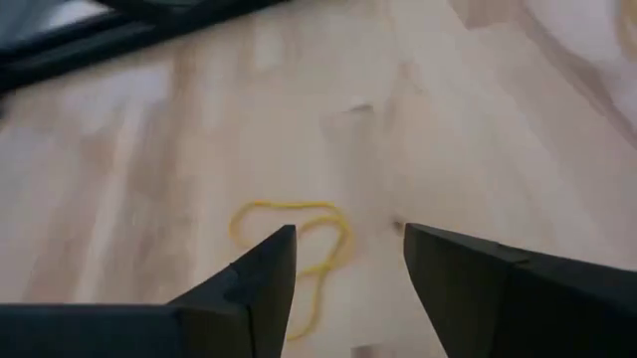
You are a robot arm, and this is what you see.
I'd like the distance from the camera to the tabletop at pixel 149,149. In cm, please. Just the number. 26.9
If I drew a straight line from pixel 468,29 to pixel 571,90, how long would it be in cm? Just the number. 9.0
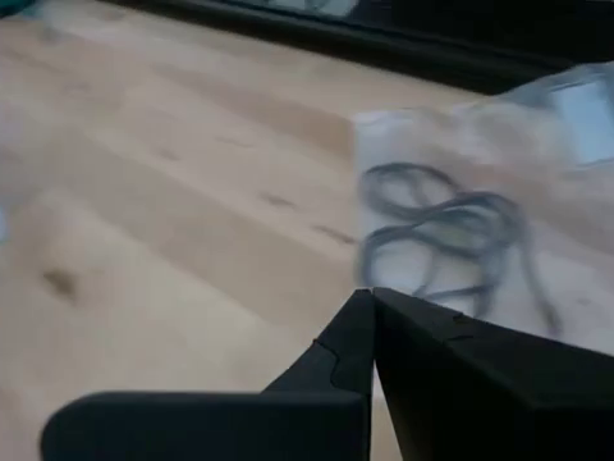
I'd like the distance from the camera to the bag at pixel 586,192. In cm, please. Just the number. 18.6
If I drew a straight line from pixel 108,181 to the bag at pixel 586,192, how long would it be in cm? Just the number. 27.0
